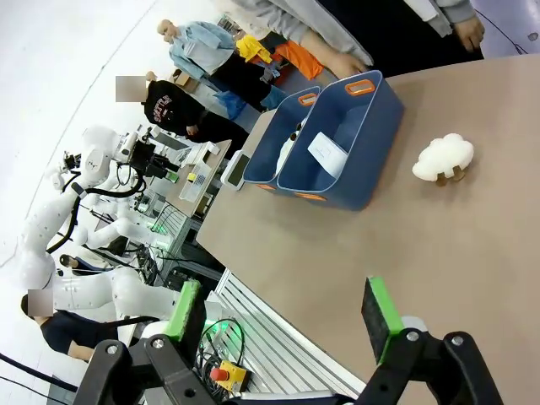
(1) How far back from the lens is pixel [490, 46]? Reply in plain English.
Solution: About 1303 mm from the camera.
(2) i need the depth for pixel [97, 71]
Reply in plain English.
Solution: I'd estimate 3358 mm.
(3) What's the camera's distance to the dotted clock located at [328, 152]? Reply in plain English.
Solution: I'd estimate 565 mm.
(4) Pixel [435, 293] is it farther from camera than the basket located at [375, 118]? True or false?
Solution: False
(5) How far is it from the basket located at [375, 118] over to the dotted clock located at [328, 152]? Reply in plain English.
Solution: The distance is about 110 mm.
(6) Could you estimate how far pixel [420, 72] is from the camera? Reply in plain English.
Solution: The depth is 569 mm.
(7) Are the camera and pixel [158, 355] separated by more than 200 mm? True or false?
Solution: False
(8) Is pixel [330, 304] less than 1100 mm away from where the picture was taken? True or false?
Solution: True
